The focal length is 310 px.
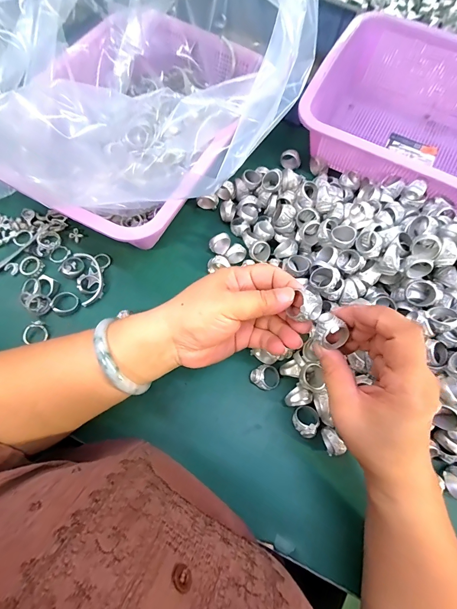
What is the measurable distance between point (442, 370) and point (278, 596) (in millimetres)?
219

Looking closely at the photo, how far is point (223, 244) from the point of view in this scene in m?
0.37

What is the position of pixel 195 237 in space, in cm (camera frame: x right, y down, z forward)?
(-4.0, -8.2, 38.0)

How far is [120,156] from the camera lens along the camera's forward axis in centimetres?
32.9

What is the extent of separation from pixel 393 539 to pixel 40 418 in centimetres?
27.1

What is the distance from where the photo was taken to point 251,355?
328mm

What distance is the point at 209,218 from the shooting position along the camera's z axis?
0.39 m

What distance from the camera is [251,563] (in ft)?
0.71

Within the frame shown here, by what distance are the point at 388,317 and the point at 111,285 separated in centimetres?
28.1

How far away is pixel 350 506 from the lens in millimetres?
279

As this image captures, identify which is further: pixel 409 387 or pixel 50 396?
pixel 50 396

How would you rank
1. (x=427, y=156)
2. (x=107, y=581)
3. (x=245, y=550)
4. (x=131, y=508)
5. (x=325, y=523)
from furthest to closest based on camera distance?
(x=427, y=156), (x=325, y=523), (x=245, y=550), (x=131, y=508), (x=107, y=581)

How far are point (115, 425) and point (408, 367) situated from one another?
261mm

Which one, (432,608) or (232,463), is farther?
(232,463)

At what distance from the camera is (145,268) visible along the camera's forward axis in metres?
0.36

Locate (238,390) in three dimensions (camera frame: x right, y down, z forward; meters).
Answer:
(0.010, 0.088, 0.319)

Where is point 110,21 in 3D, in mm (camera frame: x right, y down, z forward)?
(-148, -356, 389)

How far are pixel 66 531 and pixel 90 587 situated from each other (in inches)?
1.18

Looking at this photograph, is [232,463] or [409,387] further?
[232,463]

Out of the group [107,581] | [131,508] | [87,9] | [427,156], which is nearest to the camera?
[107,581]

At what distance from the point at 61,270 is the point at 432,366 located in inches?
15.28

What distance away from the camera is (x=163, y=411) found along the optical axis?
31.5cm

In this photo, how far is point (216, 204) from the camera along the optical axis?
38.8 centimetres
